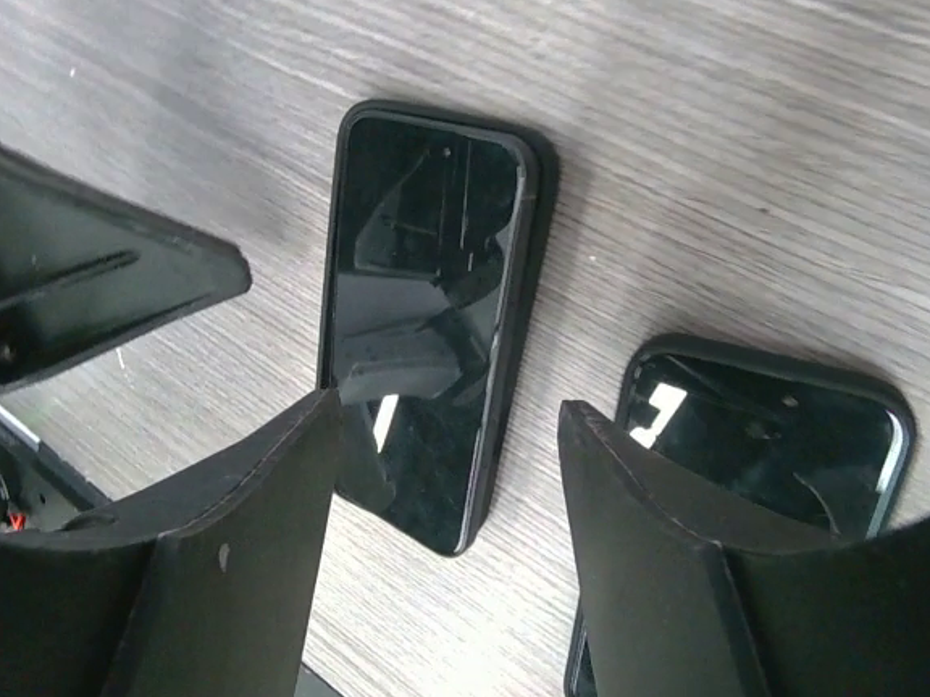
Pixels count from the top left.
Prompt: is it lined up with the black case at column 425, row 116 within 4 centimetres or not
True or false?
Response: true

Prompt: In gripper-forward terms, how far away is the phone at column 443, row 194 from the tips? Write numbers in words.
Response: eight centimetres

Prompt: Give the along-axis distance from the fingertip plane to the black case at column 425, row 116. Write numbers in words.
Response: nine centimetres

